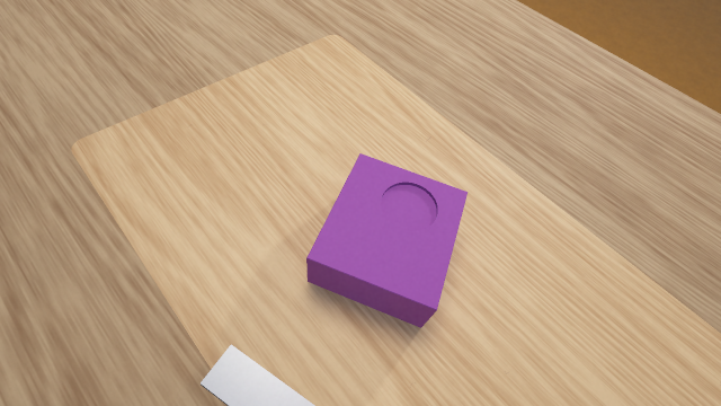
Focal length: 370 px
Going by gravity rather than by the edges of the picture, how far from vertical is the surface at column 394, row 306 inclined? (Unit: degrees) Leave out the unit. 0
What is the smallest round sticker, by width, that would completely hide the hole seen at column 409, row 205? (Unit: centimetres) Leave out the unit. 4.7
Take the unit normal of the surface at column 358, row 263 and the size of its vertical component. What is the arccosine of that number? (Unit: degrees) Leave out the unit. 0
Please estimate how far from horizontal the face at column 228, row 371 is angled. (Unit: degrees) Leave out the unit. 0
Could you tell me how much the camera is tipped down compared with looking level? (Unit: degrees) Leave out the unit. 56
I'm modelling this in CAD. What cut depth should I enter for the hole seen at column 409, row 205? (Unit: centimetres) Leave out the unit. 0.4
